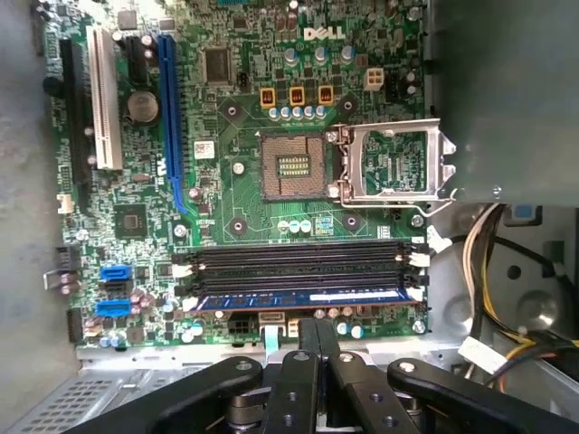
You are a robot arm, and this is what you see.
In the actual world, the ram near (x=304, y=297) is how far from pixel (x=289, y=92), in meters? Roughly is fine.

0.13 m

So how far away from us is the green motherboard near (x=226, y=194) in this picture, in meters? Roughly is fine.

0.24 m

What depth would a depth sensor at the camera report for the ram near (x=304, y=297), in meters? Roughly is fine.

0.22 m

Straight-line distance, pixel (x=255, y=305) to the green motherboard near (x=226, y=194), in meters? Roughly is fine.

0.07 m

What is the depth value of pixel (x=289, y=92), in meters? Roughly is fine.

0.22 m

